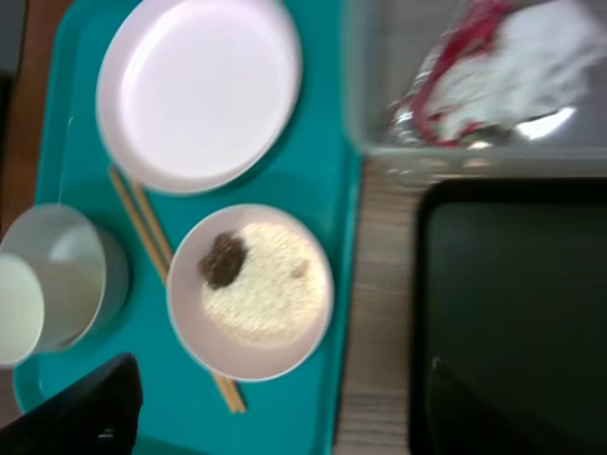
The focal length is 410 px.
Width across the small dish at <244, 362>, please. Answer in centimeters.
12.1

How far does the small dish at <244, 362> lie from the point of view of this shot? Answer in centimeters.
29.7

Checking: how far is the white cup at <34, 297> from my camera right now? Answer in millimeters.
286

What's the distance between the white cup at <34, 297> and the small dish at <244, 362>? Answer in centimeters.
15.5

